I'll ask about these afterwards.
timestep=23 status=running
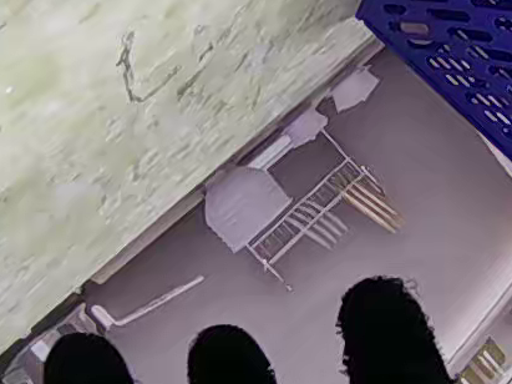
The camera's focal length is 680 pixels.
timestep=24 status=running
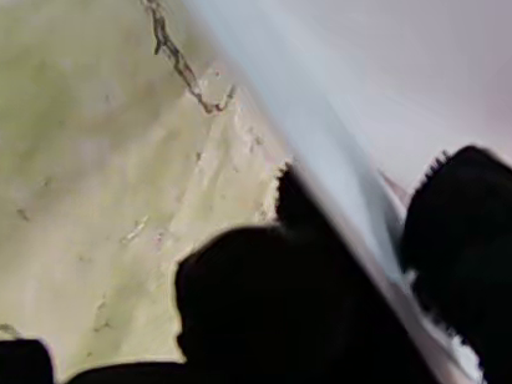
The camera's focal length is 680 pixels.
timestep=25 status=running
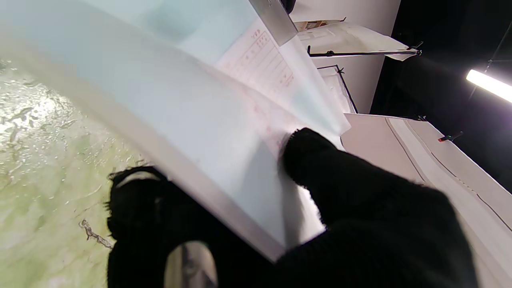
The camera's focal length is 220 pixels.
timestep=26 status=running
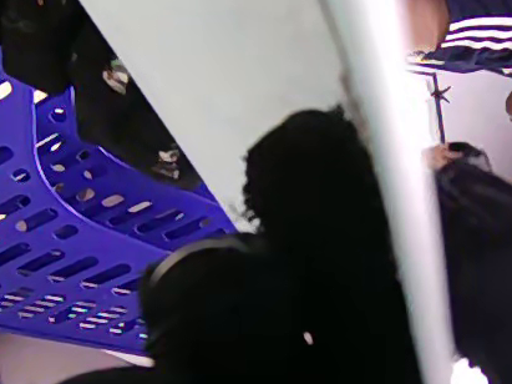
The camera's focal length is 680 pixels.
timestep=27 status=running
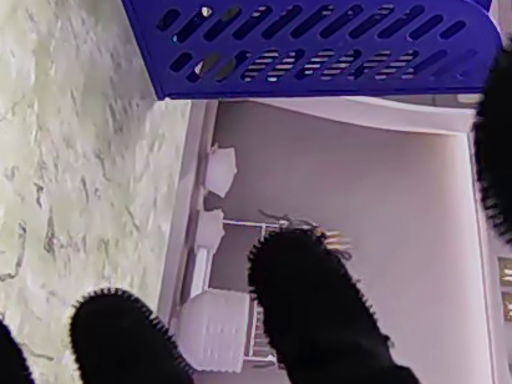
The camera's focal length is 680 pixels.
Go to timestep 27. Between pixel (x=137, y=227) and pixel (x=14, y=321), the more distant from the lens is pixel (x=137, y=227).
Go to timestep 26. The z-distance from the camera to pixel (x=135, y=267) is 52 cm.
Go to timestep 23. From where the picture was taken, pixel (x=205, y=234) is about 80 cm away.
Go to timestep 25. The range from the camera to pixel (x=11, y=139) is 15 cm.
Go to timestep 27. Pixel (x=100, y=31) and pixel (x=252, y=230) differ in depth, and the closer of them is pixel (x=100, y=31).
